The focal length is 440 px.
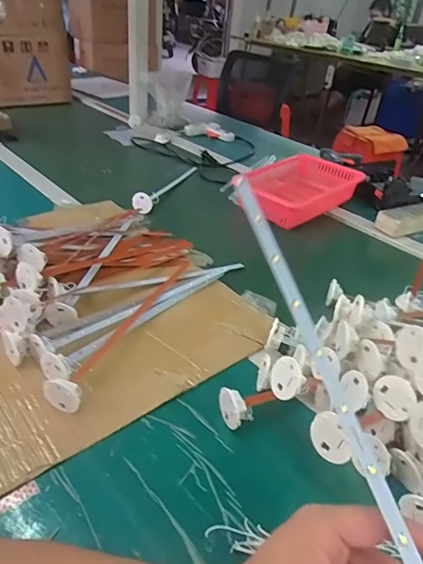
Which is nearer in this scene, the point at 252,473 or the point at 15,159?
the point at 252,473

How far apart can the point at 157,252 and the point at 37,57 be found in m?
1.065

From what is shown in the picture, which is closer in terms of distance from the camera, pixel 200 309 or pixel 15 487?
pixel 15 487

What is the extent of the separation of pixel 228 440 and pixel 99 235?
1.245 ft

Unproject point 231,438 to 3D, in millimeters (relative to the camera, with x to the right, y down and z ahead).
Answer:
(20, 151, 420)

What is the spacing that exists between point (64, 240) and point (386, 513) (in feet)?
1.733

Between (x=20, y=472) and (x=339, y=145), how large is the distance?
2.719 meters

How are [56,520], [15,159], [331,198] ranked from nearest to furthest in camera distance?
[56,520] < [331,198] < [15,159]

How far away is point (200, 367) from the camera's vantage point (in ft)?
1.596

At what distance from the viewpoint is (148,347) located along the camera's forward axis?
50.2cm

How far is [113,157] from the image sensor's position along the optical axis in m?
1.291

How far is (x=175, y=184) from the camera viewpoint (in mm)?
953

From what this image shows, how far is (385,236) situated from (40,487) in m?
0.710

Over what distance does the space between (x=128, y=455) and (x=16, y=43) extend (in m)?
1.368

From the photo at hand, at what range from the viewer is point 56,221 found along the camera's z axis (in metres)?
0.763

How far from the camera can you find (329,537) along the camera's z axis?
8.96 inches

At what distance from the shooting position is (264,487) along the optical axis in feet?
1.250

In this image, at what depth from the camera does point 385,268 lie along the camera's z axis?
0.910m

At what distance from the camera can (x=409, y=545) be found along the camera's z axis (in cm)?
21.5

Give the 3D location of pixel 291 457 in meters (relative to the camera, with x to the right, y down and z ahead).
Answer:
(0.074, 0.161, 0.401)

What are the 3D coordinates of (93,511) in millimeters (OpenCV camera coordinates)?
(-95, 185, 351)

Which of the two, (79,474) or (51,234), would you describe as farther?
(51,234)

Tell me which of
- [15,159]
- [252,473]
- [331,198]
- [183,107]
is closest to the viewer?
[252,473]
